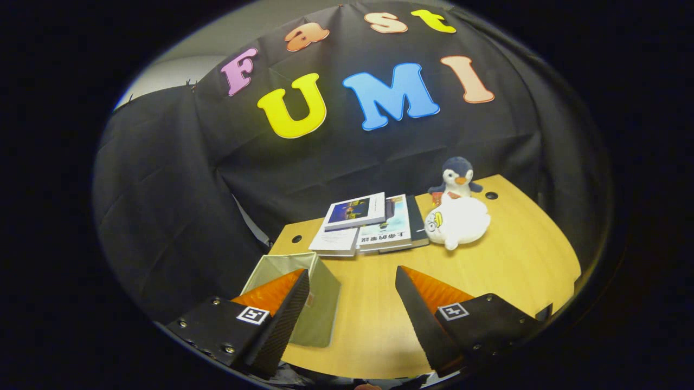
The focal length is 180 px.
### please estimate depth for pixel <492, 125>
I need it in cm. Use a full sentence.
From where the picture was taken, pixel <492, 125> is about 55.7 centimetres away.

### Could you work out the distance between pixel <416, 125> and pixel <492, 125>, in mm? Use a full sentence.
The direct distance between pixel <416, 125> and pixel <492, 125> works out to 393 millimetres.

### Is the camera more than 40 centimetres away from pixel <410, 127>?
Yep

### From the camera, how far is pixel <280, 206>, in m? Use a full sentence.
Pixel <280, 206> is at a depth of 0.955 metres.

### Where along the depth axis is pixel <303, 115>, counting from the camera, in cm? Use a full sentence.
From the lens, pixel <303, 115> is about 69.1 centimetres away.

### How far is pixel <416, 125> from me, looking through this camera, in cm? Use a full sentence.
The range from the camera to pixel <416, 125> is 66.2 centimetres.

